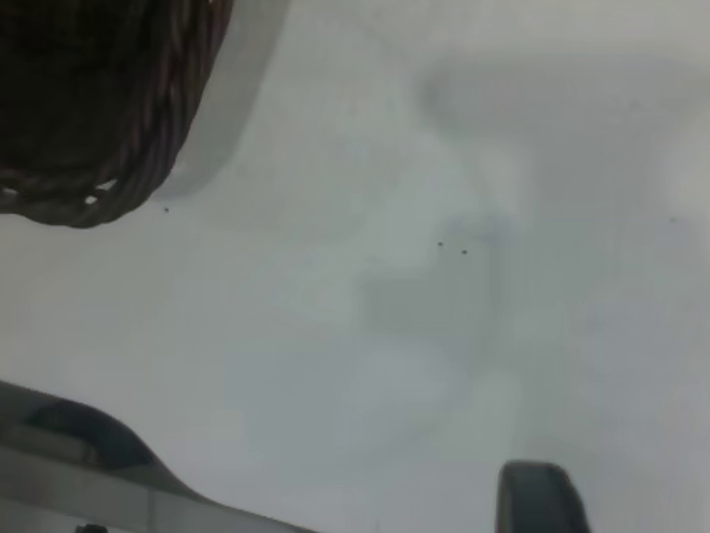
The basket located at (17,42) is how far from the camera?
The distance between the lens and the basket located at (17,42) is 14.3 in.
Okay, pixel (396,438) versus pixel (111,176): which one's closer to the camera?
Of pixel (111,176) and pixel (396,438), the one nearer the lens is pixel (111,176).
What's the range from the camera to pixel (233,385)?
The camera sees pixel (233,385) at a depth of 15.6 in.
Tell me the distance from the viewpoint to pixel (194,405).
The depth at pixel (194,405) is 15.7 in.
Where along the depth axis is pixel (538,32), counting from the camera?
The camera is separated from pixel (538,32) by 14.7 in.
